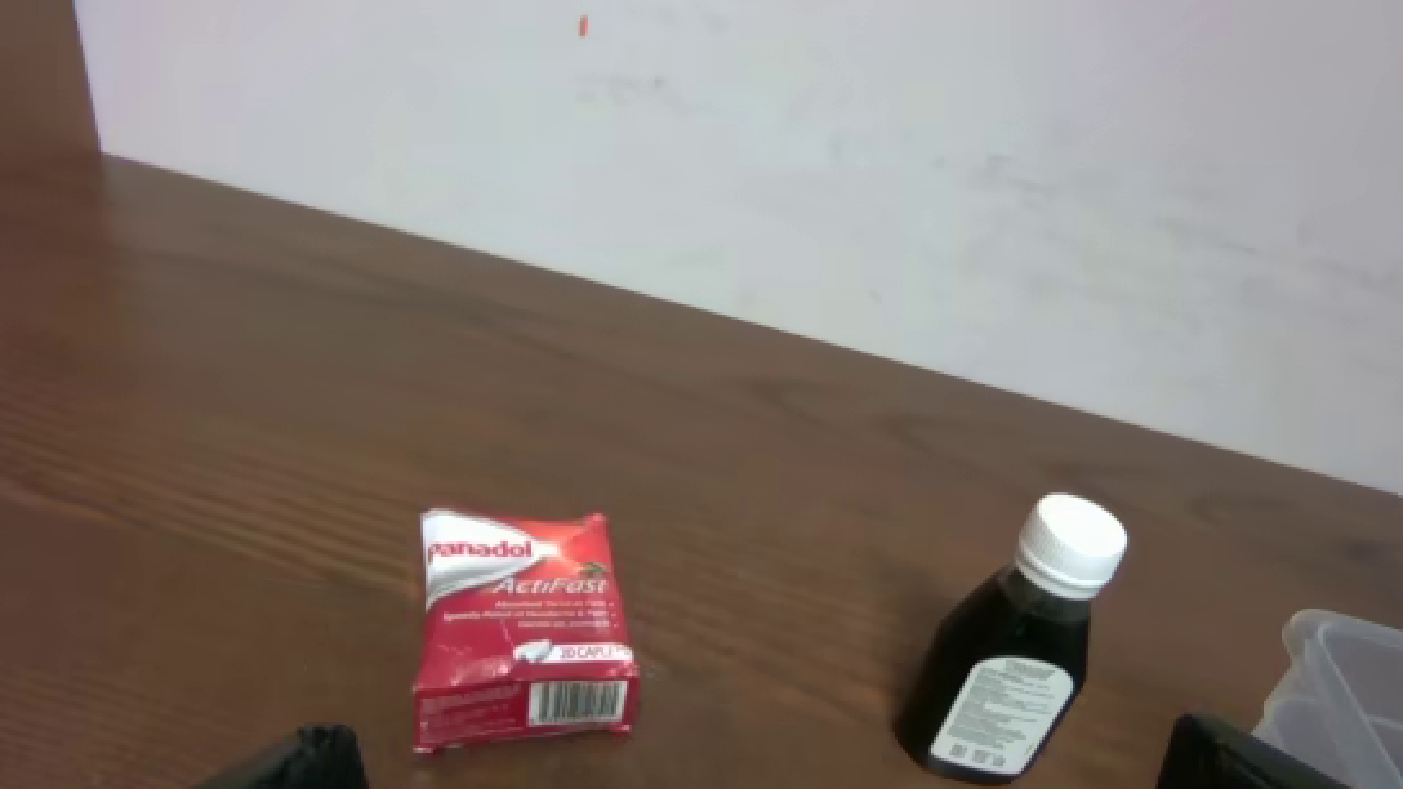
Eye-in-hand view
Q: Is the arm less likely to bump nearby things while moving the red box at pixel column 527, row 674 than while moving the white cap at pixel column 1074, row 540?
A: No.
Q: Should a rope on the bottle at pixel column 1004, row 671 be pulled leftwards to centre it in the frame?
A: Yes.
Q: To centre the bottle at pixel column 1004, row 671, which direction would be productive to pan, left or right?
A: Right.
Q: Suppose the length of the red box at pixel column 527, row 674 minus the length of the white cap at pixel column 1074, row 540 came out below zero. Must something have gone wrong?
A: Yes.
